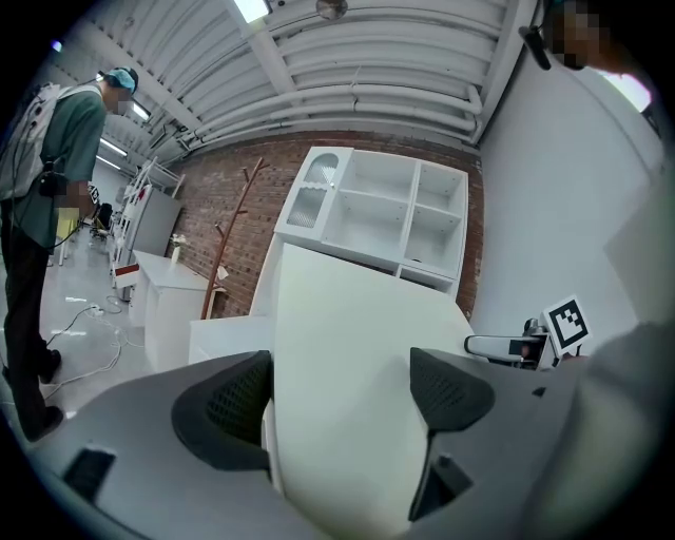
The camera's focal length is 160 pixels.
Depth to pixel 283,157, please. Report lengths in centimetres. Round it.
approximately 138cm
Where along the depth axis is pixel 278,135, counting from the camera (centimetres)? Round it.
approximately 147cm
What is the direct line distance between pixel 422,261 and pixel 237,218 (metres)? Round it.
approximately 1.64m
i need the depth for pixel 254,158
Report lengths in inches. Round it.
approximately 58in
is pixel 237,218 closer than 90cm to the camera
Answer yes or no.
no
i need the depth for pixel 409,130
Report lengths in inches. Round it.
approximately 45in
